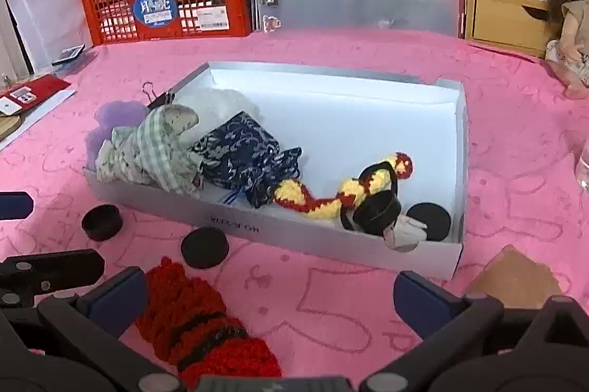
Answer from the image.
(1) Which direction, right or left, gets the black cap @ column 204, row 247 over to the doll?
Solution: right
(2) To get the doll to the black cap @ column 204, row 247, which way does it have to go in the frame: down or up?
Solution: down
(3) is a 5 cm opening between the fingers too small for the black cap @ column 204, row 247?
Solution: Nope.
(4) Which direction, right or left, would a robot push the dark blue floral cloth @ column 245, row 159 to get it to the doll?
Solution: right
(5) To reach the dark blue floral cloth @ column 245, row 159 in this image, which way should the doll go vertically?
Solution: down
